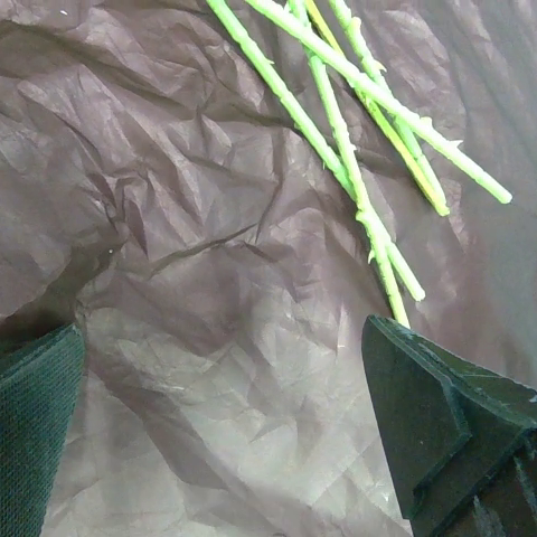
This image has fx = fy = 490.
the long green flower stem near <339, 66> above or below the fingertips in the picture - above
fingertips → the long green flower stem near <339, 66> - 9.9 centimeters
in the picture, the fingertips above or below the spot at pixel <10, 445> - above
